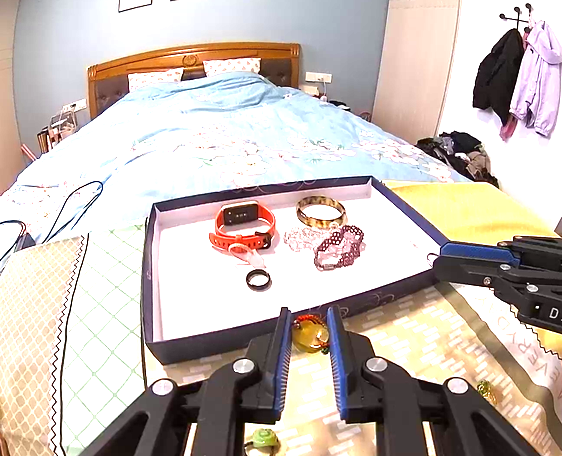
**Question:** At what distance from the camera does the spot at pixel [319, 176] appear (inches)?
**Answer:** 22.9

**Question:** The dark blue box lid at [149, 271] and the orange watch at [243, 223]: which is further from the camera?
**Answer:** orange watch

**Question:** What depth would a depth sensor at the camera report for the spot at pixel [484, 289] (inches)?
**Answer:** 8.9

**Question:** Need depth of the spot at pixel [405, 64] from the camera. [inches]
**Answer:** 73.5

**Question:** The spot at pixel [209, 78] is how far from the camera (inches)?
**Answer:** 66.2

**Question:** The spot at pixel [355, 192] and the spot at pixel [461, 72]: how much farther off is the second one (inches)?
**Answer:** 38.9

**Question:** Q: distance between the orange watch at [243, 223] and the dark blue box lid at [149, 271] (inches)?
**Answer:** 5.0

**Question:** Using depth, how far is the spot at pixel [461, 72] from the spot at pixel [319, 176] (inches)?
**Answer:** 69.1

